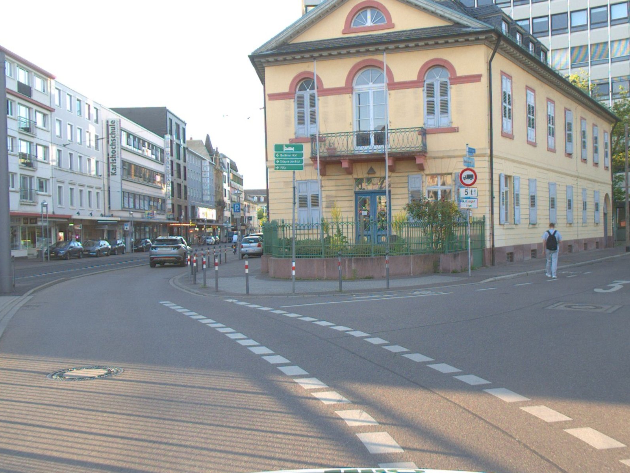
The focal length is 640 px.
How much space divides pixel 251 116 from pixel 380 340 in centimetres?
2334

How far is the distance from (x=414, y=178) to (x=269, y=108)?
7.12 meters

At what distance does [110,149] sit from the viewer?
74.3 m

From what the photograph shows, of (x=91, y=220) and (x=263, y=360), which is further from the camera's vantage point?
(x=91, y=220)

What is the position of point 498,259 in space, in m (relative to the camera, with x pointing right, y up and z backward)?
(7.59, -0.92, -26.00)

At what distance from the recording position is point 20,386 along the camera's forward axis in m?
6.37

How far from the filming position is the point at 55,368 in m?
7.23

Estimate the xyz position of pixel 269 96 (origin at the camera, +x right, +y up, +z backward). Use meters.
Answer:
(-1.99, 5.86, -28.06)

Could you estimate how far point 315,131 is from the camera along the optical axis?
27439 mm

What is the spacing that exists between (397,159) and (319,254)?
24.5 feet

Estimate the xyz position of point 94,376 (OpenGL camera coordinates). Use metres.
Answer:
(-2.30, -1.39, -6.75)

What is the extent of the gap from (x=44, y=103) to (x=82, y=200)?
11.8 metres

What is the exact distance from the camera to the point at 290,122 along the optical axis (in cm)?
2782

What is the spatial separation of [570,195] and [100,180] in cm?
5292

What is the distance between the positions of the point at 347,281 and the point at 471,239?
24.1ft

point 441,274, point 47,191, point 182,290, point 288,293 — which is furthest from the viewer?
point 47,191

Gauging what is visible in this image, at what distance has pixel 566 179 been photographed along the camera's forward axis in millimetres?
35256

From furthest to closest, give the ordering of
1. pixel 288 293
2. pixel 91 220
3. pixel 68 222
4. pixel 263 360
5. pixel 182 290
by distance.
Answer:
pixel 91 220 > pixel 68 222 > pixel 182 290 > pixel 288 293 > pixel 263 360

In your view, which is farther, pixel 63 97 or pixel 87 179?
pixel 87 179

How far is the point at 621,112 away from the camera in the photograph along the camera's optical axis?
48499 mm

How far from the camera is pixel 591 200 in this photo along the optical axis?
40258mm

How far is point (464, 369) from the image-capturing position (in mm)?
6995

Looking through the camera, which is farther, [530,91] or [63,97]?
[63,97]
